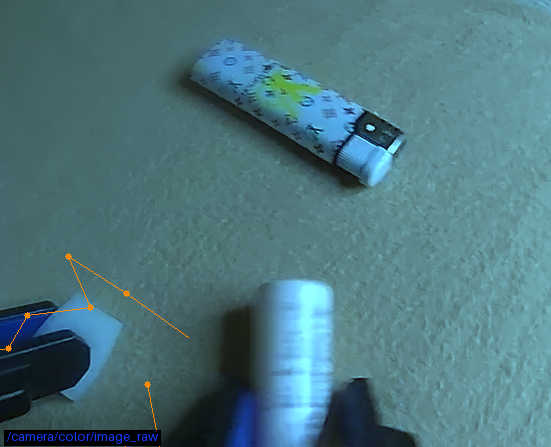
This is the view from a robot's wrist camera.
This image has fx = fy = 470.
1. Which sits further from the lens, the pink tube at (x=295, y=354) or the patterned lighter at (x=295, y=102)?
The patterned lighter.
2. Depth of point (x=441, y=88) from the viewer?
Approx. 0.164 meters.
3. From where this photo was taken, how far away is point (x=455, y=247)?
Approx. 0.137 meters.
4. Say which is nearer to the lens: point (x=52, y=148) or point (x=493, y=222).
Point (x=493, y=222).
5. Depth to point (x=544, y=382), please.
Approx. 0.116 meters.
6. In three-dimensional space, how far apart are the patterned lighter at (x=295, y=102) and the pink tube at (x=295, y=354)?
Approx. 0.084 meters.
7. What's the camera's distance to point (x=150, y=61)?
Approx. 0.187 meters.
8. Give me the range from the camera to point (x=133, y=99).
Approx. 0.179 meters.
